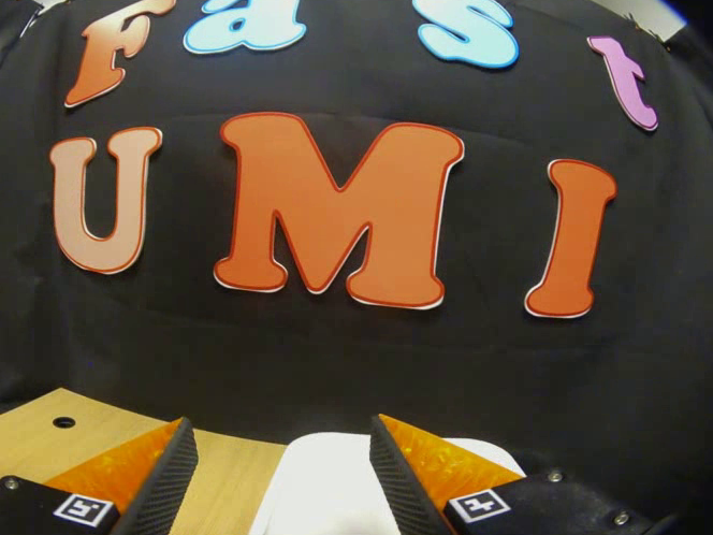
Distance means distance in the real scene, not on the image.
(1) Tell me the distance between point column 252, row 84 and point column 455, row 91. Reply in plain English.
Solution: Straight-line distance, point column 252, row 84 to point column 455, row 91: 306 mm.
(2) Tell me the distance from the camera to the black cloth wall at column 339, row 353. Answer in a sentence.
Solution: The estimated depth of the black cloth wall at column 339, row 353 from the camera is 524 mm.
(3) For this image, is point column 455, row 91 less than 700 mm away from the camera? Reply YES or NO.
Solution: YES
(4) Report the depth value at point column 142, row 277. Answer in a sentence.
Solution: The picture puts point column 142, row 277 at a depth of 502 mm.
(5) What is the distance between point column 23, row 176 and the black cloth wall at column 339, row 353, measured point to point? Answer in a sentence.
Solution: Measured in 3D, the distance from point column 23, row 176 to the black cloth wall at column 339, row 353 is 788 mm.
